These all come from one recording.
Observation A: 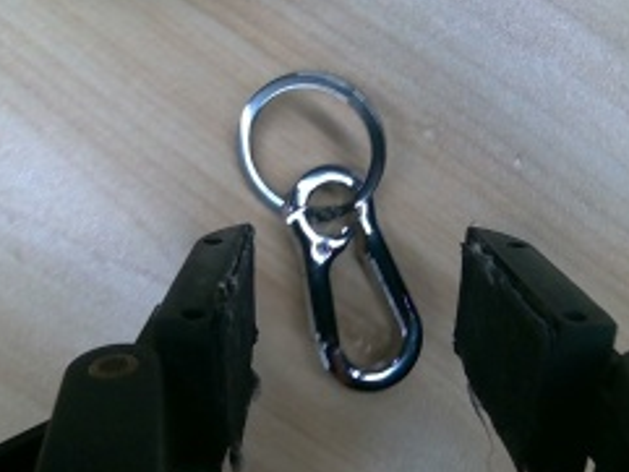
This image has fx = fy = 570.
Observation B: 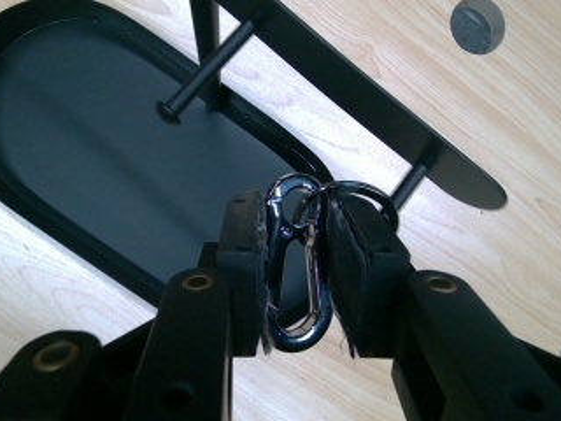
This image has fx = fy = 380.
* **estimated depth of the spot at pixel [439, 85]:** 32 centimetres.
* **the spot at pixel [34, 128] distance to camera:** 27 centimetres.
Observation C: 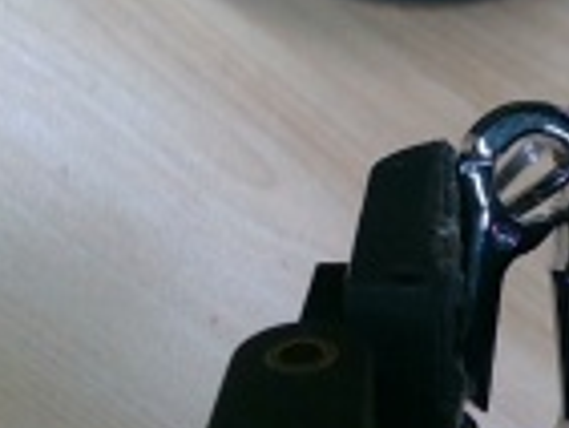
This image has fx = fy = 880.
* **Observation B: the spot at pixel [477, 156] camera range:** 33 centimetres.
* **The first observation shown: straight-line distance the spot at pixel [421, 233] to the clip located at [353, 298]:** 2 centimetres.
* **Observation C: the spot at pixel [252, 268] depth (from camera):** 24 centimetres.
